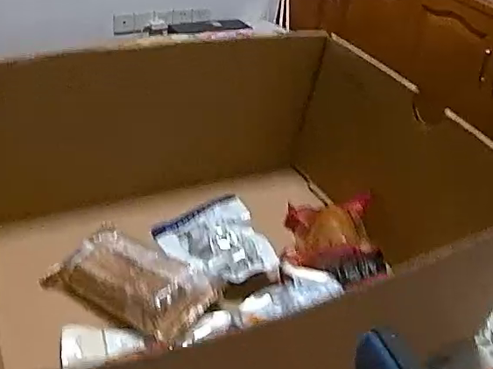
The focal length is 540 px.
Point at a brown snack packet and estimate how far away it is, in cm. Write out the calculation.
Pixel: (138, 288)
Opposite edges: (73, 253), (199, 316)
Size in pixels = sqrt((199 - 73)**2 + (316 - 253)**2) = 141 px
Physical size ~ 8.8 cm
Depth = focal length * physical size / size in pixels = 540 * 8.8 / 141 = 33.7 cm
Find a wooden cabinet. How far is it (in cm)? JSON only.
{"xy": [480, 42], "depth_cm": 134.3}
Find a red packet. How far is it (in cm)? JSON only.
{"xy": [337, 239], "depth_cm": 34.6}
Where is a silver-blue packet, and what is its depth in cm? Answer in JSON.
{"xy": [219, 236], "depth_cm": 36.2}
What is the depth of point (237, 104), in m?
0.41
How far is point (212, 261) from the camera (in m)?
0.35
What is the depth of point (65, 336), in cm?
29.5
